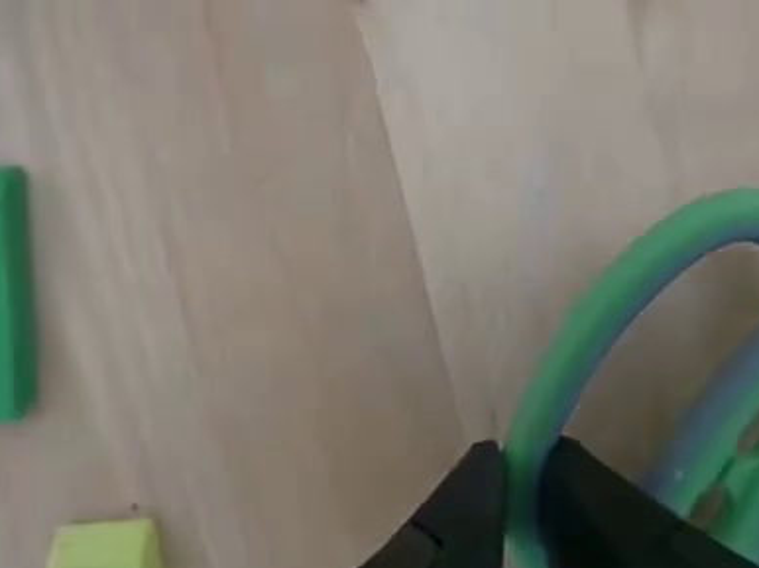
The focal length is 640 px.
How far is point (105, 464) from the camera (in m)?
0.126
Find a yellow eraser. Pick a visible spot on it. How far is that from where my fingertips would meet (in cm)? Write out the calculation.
Where the fingertips would meet: at (518, 466), depth ≈ 10.9 cm
Yellow eraser: at (107, 551), depth ≈ 12.5 cm
Ahead = object depth − fingertip depth = 12.5 − 10.9 = 1.6 cm
Right of the fingertips ≈ -8.0 cm
Down from the fingertips ≈ 2.0 cm
Straight-line distance = √(ahead² + right² + down²) = √(1.6² + (-8.0)² + 2.0²) = 8.4 cm
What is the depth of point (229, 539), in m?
0.125
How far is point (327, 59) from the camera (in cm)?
11.8
